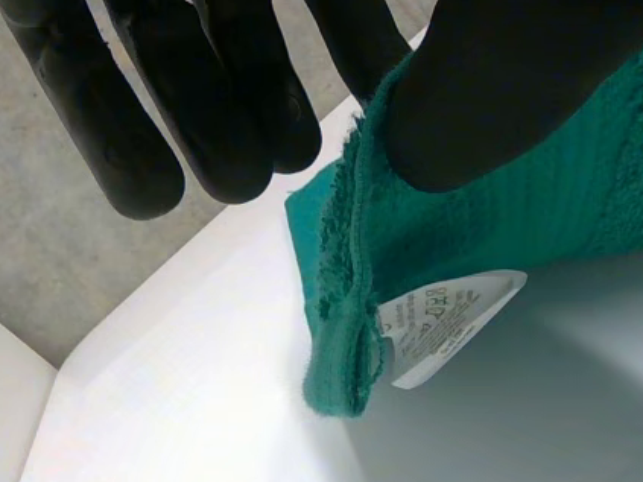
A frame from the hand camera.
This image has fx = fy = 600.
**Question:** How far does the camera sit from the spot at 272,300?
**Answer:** 38.1 cm

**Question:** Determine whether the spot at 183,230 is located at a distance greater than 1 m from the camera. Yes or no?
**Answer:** no

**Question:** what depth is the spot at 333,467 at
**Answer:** 22.8 cm

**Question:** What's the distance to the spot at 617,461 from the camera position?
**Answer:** 15.6 cm

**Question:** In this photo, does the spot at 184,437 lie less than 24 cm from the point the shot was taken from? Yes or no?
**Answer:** no

